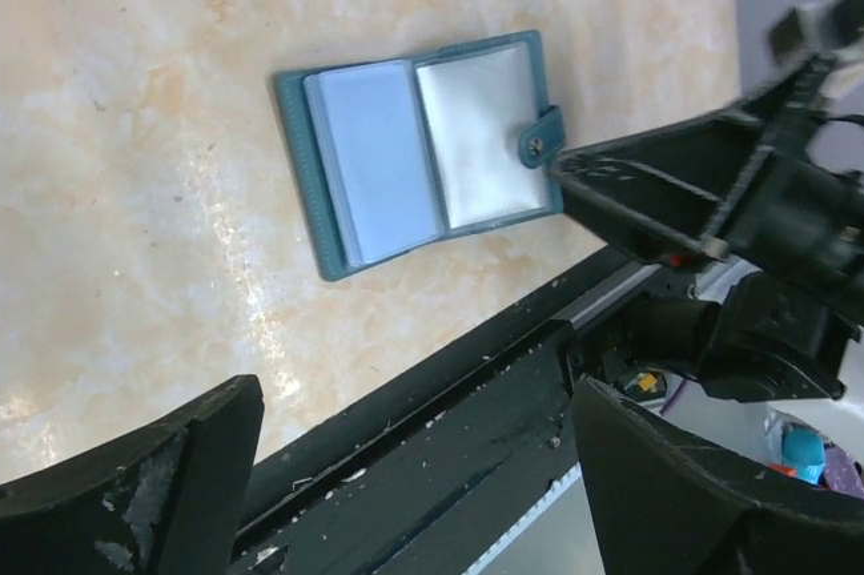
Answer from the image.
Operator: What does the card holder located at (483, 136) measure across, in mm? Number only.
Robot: 99
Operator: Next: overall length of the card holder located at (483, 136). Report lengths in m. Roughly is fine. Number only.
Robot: 0.15
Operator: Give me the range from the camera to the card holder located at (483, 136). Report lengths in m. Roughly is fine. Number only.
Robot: 0.32
